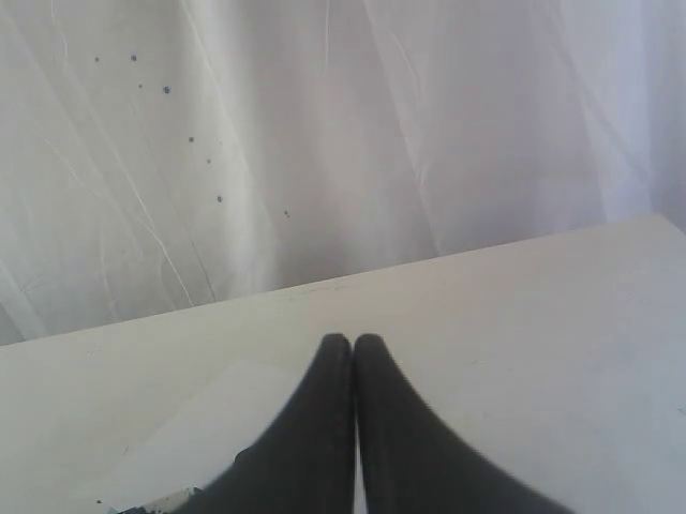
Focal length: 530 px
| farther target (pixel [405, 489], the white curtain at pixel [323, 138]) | The white curtain at pixel [323, 138]. |
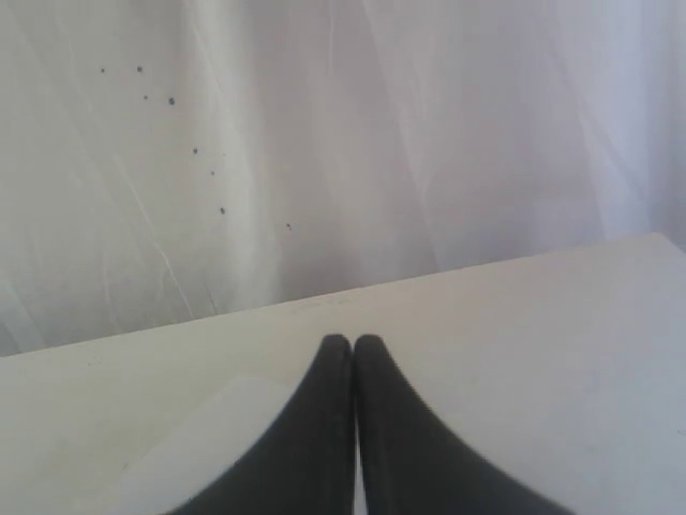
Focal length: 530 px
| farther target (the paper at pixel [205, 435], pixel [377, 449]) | The paper at pixel [205, 435]. |
